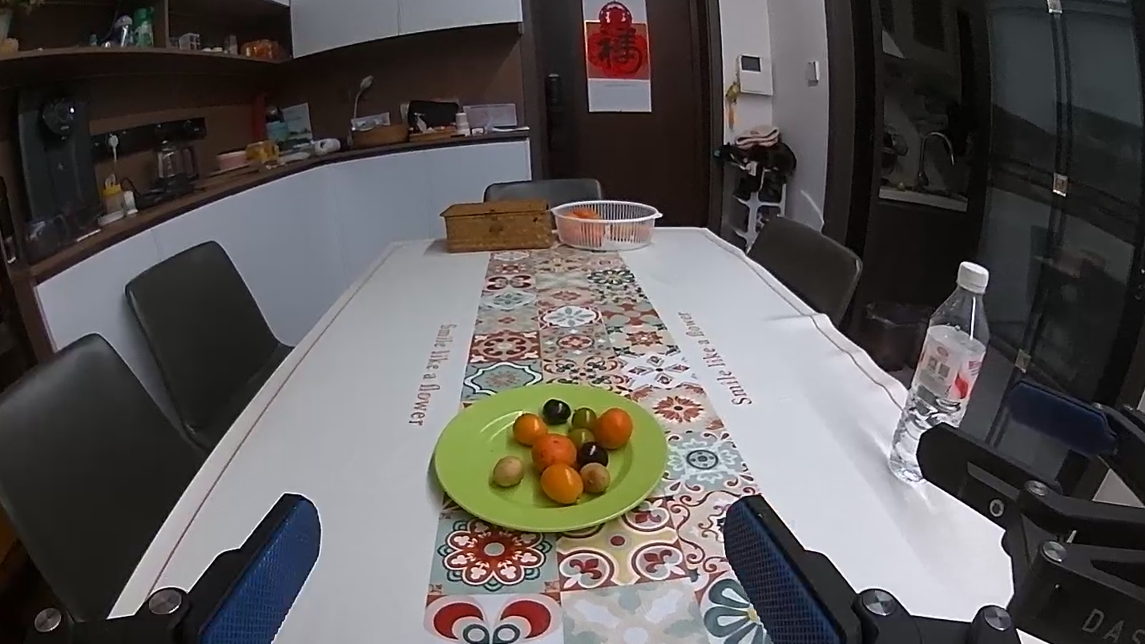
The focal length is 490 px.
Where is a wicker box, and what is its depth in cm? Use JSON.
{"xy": [480, 224], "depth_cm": 114.3}
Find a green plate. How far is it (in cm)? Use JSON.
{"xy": [476, 437], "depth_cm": 49.3}
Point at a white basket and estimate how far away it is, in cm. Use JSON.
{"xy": [622, 224], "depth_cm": 106.6}
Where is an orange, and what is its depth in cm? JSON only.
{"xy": [560, 480], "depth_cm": 40.5}
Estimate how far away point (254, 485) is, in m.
0.456
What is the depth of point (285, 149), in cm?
203.3
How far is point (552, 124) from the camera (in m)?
2.322
